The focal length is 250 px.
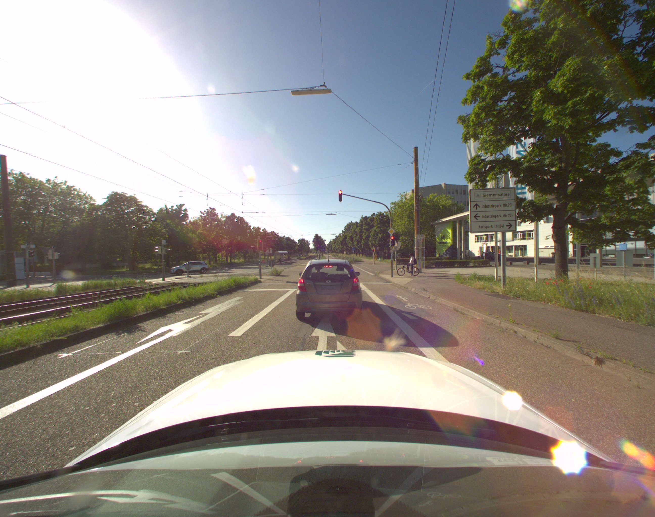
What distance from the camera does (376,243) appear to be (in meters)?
54.6

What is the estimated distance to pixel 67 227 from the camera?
140 ft

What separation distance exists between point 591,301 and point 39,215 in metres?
63.2

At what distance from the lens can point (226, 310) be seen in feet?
24.0

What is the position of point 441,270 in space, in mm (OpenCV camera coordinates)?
(11209, 1360, 25134)

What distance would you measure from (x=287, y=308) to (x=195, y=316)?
249 cm

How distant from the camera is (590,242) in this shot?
10.9m

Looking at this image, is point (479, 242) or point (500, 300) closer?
point (500, 300)

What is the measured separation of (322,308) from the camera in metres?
5.77

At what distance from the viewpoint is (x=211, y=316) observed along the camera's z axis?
21.7 ft

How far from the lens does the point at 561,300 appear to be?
6978mm

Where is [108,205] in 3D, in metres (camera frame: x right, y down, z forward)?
(-35.07, -7.92, 38.36)

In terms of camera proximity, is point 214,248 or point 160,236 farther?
point 214,248

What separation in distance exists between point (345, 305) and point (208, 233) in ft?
187

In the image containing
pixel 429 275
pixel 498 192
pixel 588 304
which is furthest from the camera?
pixel 429 275

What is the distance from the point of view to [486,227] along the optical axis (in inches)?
397

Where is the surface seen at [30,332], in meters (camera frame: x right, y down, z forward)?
(-5.46, 1.35, 4.43)

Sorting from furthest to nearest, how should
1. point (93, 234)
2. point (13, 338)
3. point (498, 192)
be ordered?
point (93, 234)
point (498, 192)
point (13, 338)

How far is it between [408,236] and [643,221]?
44.8 m

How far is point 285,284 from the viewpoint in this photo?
1472 centimetres

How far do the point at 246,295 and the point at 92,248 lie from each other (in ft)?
135

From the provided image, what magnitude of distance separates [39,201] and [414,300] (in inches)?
2318
